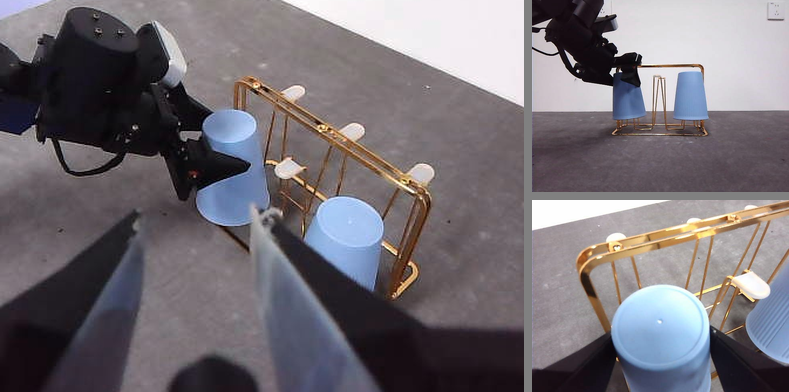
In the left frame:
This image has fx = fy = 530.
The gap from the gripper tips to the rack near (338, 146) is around 374 millimeters.
